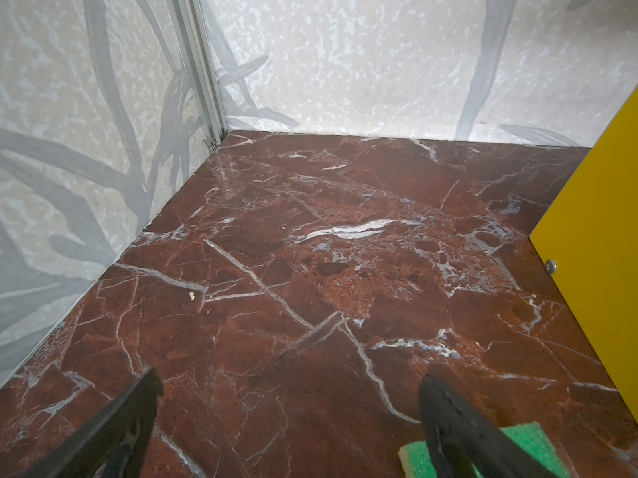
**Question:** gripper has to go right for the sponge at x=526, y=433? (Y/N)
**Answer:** Y

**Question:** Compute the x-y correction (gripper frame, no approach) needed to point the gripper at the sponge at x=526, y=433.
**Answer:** right 118 mm / down 51 mm

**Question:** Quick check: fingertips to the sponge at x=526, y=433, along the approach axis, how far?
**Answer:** 14 mm

